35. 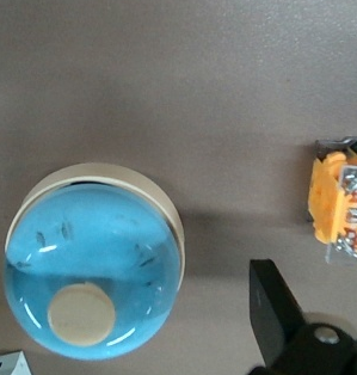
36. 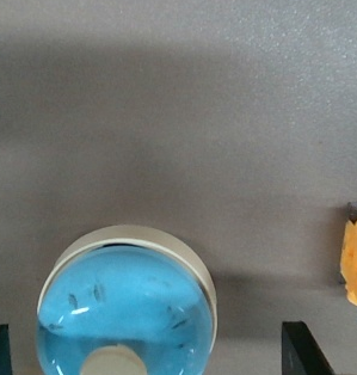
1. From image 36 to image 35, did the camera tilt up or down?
Down.
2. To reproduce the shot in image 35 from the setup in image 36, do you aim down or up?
Down.
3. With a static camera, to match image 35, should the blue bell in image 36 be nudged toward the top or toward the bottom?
Toward the top.
